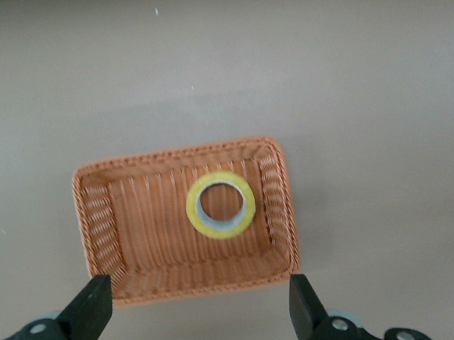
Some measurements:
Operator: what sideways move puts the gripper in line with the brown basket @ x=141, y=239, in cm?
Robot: The arm's lateral step to align the jaws with the brown basket @ x=141, y=239 is 13.1 centimeters left.
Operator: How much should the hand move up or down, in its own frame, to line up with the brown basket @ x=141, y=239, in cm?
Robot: The TCP, moving up or down in the gripper's own frame to center on the brown basket @ x=141, y=239, needs to go 9.9 centimeters down.
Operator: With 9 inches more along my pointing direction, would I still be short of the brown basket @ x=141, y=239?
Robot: Yes
